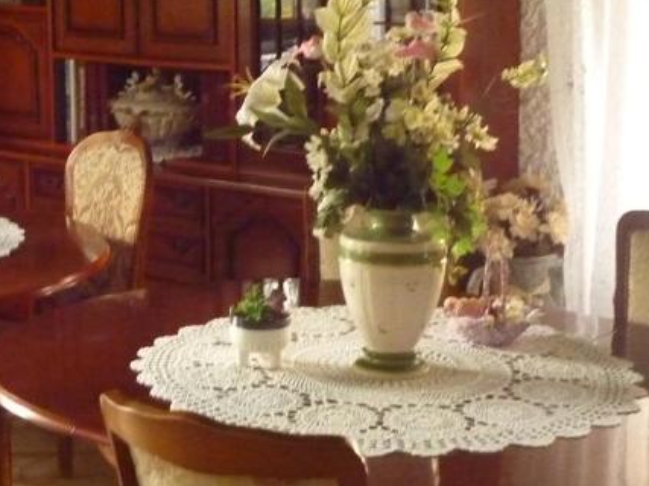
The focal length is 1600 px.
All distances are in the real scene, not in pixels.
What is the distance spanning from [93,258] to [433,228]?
116cm

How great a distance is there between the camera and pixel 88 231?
3.71 meters

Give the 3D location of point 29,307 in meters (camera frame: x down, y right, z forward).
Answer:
(0.14, -0.65, 3.50)

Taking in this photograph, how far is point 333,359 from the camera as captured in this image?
2652 mm

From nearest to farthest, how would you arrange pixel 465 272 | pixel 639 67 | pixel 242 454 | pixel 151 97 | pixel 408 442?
1. pixel 242 454
2. pixel 408 442
3. pixel 465 272
4. pixel 639 67
5. pixel 151 97

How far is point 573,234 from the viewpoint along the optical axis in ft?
14.1

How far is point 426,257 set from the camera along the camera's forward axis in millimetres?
2484

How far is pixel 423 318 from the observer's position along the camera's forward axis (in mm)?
2530

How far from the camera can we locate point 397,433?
2.28 meters

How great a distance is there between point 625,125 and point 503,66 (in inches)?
14.4

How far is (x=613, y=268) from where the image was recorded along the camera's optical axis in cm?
428

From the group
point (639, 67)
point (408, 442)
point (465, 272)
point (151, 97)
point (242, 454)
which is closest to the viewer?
point (242, 454)

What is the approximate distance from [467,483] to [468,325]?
2.10 feet

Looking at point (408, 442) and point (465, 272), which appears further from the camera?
point (465, 272)

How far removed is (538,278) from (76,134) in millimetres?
1839

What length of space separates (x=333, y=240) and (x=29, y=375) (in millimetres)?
541

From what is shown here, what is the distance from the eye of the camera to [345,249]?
2.51 m

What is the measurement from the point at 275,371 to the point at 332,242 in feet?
0.88

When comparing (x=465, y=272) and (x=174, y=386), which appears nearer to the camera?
(x=174, y=386)

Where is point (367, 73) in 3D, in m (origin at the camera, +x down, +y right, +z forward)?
(-0.26, 0.06, 2.42)

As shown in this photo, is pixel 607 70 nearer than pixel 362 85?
No

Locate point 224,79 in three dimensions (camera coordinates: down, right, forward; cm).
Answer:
(-50, -31, 487)

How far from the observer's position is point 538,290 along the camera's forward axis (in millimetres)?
3925
